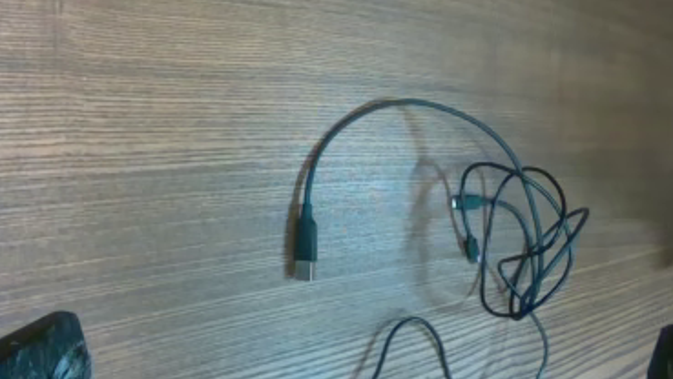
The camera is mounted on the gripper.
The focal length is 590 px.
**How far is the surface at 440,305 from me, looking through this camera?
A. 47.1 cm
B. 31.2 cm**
A

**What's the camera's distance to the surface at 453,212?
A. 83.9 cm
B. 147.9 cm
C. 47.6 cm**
C

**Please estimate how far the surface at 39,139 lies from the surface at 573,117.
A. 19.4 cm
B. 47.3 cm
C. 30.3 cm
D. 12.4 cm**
B

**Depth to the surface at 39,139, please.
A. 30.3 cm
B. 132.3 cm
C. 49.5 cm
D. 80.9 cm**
A

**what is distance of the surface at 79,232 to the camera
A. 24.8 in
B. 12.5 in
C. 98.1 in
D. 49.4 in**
B

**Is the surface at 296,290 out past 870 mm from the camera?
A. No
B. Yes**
A

